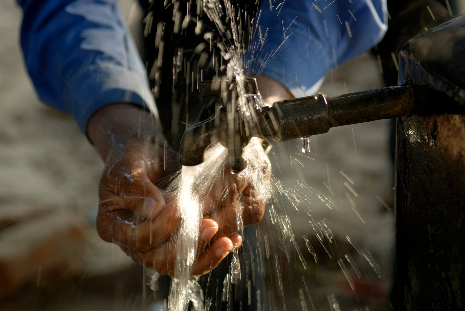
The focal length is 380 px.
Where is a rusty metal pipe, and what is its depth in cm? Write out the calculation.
Position in the image: (293, 120)
Opposite edges: (180, 148), (412, 94)
Size in pixels = √((412 − 180)² + (148 − 94)²) = 238 px
Physical size ≈ 20.5 cm
Depth = focal length × physical size ÷ size in pixels = 380 × 20.5 ÷ 238 = 32.7 cm
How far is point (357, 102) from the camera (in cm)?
32.0
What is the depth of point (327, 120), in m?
0.326
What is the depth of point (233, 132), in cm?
34.0
